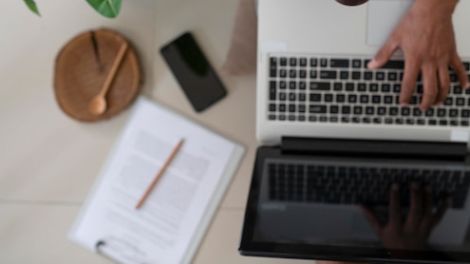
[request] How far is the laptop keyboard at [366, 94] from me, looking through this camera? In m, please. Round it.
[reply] 1.3 m
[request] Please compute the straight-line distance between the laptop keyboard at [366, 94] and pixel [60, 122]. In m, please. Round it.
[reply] 0.6 m
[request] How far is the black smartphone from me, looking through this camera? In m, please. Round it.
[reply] 1.5 m
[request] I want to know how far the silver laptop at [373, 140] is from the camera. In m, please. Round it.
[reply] 1.3 m
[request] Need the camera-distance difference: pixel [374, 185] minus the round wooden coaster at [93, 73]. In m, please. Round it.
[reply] -0.3 m
